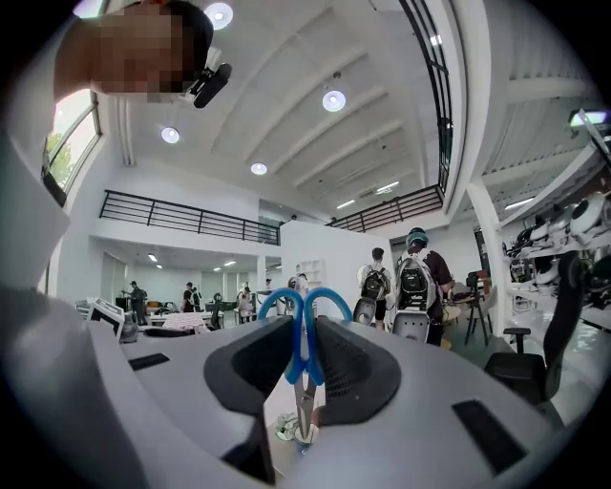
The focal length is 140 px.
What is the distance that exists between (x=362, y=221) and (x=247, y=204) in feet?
13.929

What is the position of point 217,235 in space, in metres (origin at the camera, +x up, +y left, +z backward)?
(0.345, 2.730, -3.962)

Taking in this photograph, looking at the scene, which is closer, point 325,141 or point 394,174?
point 325,141

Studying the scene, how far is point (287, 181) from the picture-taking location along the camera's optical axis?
6.611 m

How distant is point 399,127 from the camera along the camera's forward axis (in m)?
3.657

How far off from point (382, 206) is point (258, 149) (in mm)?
4951

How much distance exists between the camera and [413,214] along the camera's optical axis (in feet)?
12.544

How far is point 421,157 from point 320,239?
15.345 feet

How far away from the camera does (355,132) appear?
4159 millimetres

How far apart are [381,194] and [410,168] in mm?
1974

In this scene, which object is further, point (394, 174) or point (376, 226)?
point (394, 174)

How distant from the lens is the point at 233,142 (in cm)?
405.0

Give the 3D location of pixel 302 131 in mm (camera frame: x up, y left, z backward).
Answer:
(3942, 172, -4155)

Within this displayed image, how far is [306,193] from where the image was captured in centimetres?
741.4

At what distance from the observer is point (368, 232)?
4659 mm

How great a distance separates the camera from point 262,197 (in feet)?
18.243

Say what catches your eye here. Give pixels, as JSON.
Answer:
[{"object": "scissors", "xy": [304, 368]}]

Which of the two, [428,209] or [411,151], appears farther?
[411,151]
